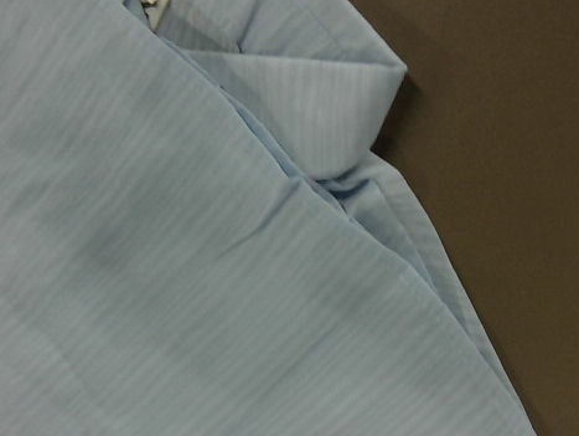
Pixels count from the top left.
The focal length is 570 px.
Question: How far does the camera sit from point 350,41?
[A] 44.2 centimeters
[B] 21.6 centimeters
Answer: B

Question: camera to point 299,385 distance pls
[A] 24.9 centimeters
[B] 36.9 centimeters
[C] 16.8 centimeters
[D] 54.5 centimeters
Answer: A

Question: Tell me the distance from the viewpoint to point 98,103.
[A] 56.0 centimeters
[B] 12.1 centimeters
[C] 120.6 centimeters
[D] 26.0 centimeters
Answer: D

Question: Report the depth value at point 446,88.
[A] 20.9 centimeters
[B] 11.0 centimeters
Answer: A

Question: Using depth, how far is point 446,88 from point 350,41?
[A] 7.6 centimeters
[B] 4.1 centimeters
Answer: B

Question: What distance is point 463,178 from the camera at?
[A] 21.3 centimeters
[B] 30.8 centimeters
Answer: A

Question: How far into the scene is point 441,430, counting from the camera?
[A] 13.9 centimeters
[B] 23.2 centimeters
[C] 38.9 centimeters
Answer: B

